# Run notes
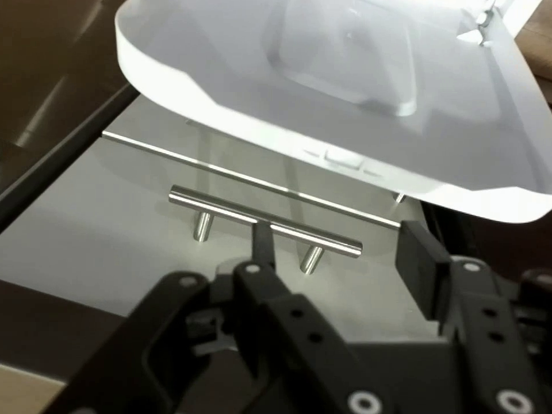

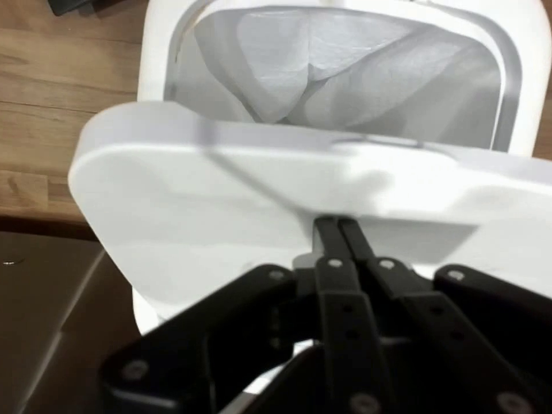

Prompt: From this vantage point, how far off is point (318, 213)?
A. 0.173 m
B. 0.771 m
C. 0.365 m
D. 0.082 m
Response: A

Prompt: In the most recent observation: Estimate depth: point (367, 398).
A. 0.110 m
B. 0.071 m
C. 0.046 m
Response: B

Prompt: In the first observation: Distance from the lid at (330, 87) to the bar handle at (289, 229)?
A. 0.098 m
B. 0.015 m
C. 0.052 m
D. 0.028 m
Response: A

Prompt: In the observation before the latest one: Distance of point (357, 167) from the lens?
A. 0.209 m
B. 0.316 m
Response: A

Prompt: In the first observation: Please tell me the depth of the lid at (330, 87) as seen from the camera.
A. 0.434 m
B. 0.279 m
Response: B

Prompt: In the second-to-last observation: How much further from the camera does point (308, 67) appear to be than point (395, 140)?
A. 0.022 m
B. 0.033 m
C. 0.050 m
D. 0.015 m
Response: C

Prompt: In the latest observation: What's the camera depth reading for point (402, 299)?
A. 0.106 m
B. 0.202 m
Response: A

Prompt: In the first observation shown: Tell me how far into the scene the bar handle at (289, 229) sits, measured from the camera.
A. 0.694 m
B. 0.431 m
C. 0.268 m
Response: C

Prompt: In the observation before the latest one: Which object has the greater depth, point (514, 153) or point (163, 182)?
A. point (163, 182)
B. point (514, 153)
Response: A

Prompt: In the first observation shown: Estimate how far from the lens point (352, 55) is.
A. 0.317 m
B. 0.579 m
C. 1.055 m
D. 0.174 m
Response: A

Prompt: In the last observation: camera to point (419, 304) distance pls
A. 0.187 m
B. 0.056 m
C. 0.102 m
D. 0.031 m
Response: C

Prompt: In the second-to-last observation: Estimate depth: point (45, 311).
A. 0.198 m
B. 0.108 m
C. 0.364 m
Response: A

